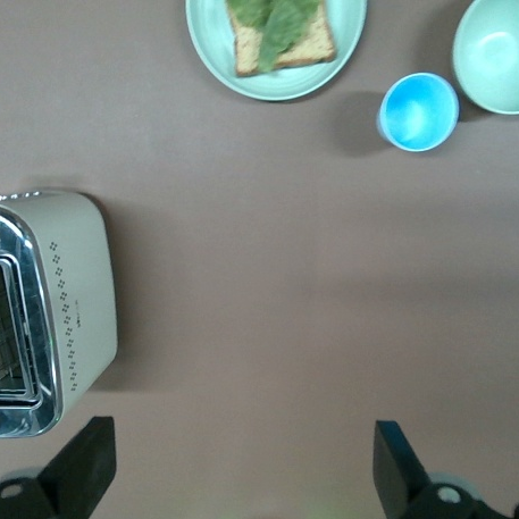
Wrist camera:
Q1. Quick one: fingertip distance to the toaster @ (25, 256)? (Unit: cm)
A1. roughly 35.3 centimetres

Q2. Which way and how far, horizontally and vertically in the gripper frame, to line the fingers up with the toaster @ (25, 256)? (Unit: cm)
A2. 22.8 centimetres left and 6.0 centimetres up

